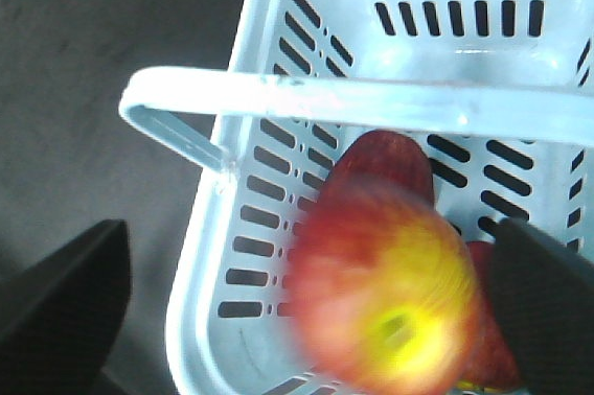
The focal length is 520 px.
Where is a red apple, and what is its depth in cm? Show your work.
Position in the image: (389, 155)
Endpoints: (336, 164), (431, 168)
Span in the image = √((431 − 336)² + (168 − 164)²) = 95 px
True span ≈ 5.8 cm
Distance = focal length × true span / span in the image = 520 × 5.8 / 95 = 31.7 cm
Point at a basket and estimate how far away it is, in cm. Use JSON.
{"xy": [469, 23], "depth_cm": 35.3}
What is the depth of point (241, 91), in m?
0.162
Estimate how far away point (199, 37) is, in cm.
49.9
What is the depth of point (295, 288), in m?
0.206
